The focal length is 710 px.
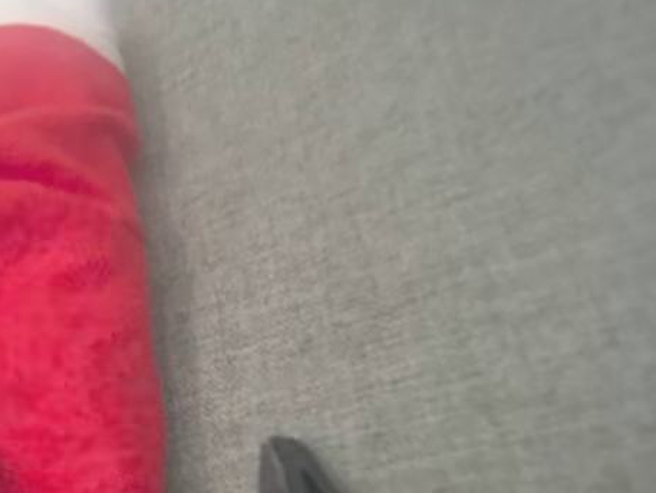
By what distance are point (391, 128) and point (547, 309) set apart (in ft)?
0.115

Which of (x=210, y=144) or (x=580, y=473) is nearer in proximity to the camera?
(x=580, y=473)

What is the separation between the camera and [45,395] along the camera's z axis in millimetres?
90

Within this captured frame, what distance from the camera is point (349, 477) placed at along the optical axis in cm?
9.0

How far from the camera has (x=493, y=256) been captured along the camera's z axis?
9.8 centimetres

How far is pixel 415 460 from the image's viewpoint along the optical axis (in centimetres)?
8.9

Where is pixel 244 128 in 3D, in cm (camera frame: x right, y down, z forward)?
(-1.4, -1.9, 12.4)

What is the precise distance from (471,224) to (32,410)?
0.062m

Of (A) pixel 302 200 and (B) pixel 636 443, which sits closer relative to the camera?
(B) pixel 636 443

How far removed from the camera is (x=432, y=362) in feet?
0.309

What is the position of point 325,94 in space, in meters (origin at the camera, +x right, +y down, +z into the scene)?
(-0.001, -0.023, 0.120)

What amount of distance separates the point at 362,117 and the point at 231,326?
3.6 centimetres

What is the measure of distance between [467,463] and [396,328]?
0.019m

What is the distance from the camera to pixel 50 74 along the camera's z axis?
107 millimetres

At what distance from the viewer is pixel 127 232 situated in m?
0.104

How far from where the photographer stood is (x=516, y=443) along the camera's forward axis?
0.087 metres

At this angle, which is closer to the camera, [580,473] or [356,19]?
[580,473]

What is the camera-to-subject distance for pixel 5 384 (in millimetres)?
90

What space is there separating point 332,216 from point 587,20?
0.125ft

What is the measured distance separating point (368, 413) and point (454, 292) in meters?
0.018

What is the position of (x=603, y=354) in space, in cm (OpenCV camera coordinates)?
(2.9, 1.2, 8.8)
